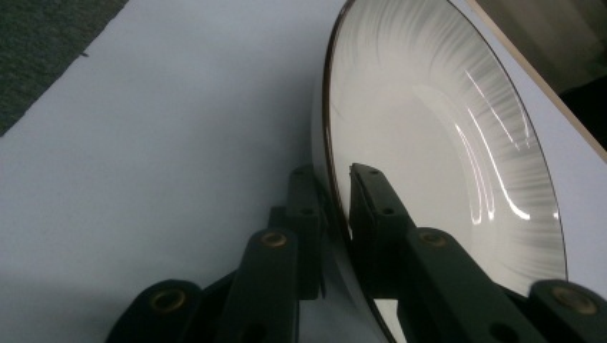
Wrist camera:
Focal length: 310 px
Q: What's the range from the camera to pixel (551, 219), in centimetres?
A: about 18.6 centimetres
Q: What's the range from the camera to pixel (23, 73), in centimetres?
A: about 65.2 centimetres
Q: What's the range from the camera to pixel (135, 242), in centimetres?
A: about 8.9 centimetres
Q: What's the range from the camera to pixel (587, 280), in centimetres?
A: about 25.9 centimetres
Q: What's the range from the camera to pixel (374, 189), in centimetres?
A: about 8.4 centimetres
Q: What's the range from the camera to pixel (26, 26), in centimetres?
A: about 68.1 centimetres
